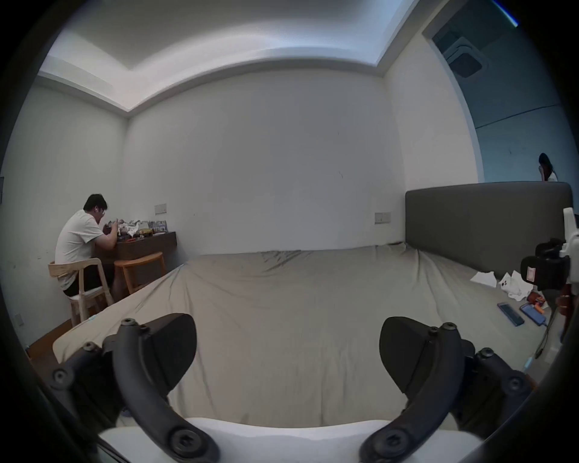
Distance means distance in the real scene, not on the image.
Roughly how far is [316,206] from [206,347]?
1.27 metres

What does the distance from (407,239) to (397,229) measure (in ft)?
0.46

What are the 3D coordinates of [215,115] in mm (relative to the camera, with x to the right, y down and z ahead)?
(-722, -1136, 1323)

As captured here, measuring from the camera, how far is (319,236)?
146.6cm

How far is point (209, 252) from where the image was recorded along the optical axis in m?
1.50

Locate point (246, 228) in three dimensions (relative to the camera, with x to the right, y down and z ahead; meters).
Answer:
(-0.376, -0.029, 1.467)

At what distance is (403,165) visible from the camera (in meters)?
1.36

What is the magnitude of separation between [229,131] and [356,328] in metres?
1.70

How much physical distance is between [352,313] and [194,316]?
587mm

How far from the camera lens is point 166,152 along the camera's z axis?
1.37 metres

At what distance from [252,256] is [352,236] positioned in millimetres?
880

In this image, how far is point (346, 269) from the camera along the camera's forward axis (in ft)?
3.19

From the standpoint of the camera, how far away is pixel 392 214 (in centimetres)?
143.0

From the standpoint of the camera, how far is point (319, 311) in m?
0.58

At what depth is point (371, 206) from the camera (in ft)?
4.68

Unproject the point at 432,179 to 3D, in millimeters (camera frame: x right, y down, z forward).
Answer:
(1129, -415, 1007)

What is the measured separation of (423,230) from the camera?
1128 millimetres

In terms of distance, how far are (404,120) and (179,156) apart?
2.23 m
